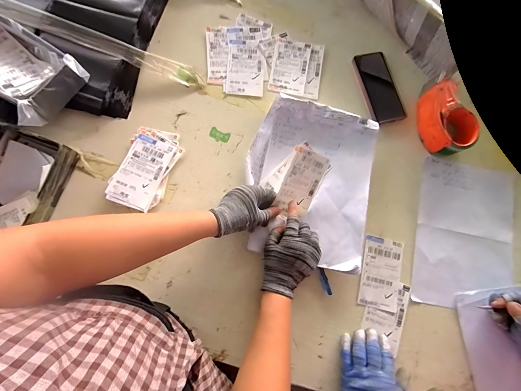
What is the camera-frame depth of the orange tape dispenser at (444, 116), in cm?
51.8
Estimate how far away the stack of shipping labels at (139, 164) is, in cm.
47.6
